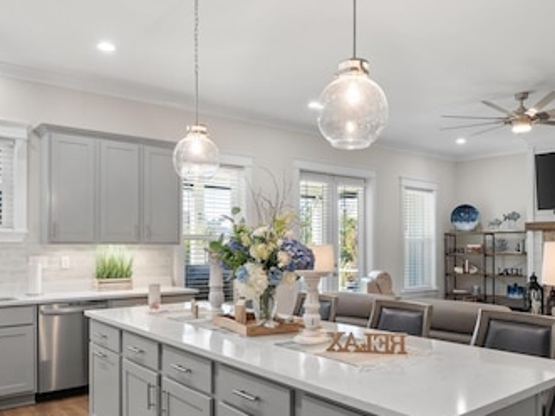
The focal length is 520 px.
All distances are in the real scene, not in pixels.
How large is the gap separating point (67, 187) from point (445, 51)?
3.59 m

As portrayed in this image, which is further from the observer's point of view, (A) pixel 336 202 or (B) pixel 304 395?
(A) pixel 336 202

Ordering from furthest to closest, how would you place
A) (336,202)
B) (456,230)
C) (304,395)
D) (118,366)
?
1. (456,230)
2. (336,202)
3. (118,366)
4. (304,395)

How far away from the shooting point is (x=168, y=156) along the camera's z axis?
18.0ft

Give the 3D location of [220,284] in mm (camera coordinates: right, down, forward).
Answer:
(-395, 532, 3528)

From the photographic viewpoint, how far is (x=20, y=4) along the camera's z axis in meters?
3.57

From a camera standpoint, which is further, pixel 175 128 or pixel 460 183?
pixel 460 183

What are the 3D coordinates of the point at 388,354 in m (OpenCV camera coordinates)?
(0.48, 0.64, 2.22)

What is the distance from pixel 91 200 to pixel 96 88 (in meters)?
1.17

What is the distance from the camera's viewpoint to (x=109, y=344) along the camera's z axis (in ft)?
10.9

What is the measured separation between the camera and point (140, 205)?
527 centimetres

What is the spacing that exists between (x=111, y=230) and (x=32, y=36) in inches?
73.6

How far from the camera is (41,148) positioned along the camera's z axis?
4.85 m

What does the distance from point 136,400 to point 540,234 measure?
706cm

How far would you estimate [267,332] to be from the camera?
271cm

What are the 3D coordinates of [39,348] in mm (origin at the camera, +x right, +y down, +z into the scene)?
(-2059, 1215, 4368)

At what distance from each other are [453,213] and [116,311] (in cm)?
692

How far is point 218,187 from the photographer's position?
245 inches

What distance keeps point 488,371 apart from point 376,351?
0.47 m

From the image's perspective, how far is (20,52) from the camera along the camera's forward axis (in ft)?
14.6

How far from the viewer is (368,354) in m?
2.21

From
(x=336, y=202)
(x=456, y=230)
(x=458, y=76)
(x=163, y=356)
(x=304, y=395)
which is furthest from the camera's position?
(x=456, y=230)
